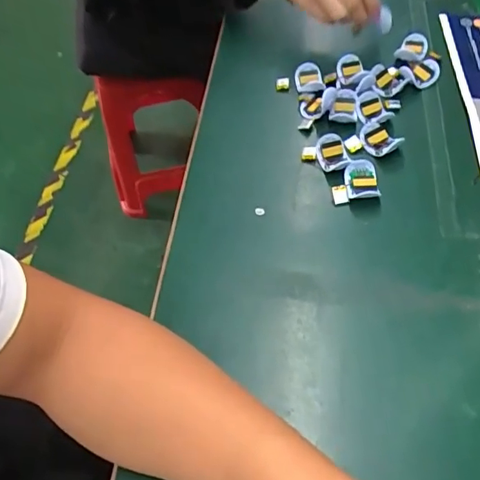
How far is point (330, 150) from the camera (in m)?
0.493
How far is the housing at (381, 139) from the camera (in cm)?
50.8
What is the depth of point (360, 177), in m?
0.469
